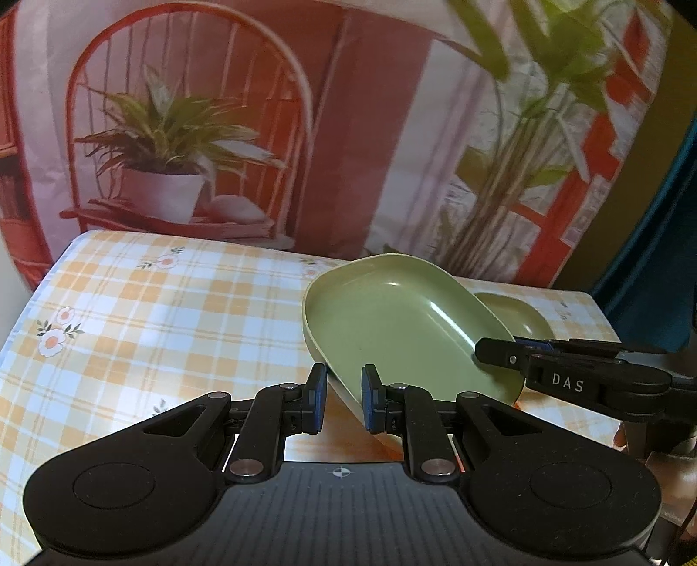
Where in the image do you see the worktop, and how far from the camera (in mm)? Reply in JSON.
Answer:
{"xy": [153, 331], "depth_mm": 276}

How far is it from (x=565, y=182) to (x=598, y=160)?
0.077 m

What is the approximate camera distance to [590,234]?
462 mm

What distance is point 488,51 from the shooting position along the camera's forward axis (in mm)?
278

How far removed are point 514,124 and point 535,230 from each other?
18.5cm

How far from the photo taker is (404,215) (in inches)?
17.92

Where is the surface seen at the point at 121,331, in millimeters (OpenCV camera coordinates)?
(-213, 40, 265)

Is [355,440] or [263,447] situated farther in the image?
[355,440]

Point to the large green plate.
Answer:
[405,335]

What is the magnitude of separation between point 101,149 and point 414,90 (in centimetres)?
44.0

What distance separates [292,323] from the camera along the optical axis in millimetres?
324

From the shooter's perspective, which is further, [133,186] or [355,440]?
[133,186]

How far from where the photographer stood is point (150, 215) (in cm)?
43.4

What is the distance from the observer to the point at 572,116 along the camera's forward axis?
1.038 ft

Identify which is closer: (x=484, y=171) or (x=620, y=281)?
(x=484, y=171)

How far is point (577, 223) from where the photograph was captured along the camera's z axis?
440mm

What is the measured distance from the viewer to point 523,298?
0.449 m

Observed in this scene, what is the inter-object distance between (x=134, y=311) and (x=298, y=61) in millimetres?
325

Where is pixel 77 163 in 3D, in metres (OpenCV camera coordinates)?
(-0.416, -0.201, 0.359)
